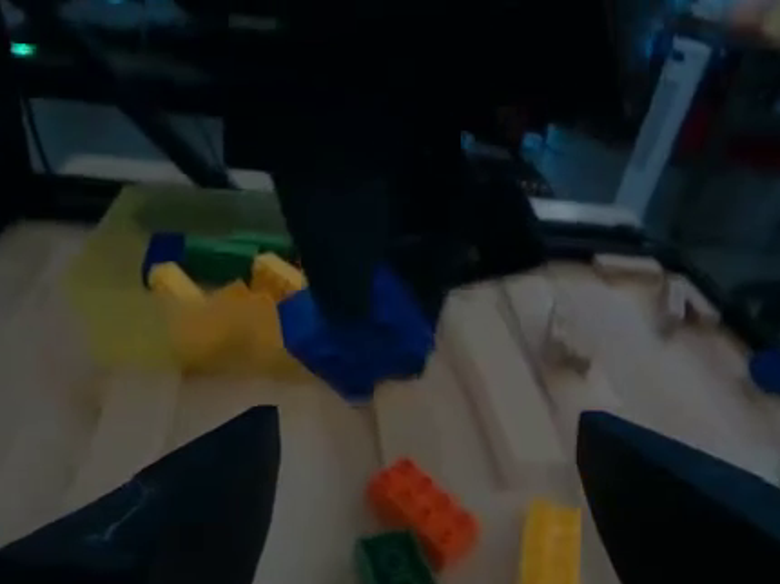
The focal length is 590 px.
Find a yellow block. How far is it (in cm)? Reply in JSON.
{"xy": [548, 564], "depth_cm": 31.8}
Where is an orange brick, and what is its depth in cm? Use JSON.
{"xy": [412, 505], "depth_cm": 33.7}
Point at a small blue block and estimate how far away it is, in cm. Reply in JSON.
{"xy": [165, 243], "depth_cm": 52.3}
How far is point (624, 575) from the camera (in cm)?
9.1
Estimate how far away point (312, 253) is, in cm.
15.1
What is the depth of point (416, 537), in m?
0.32
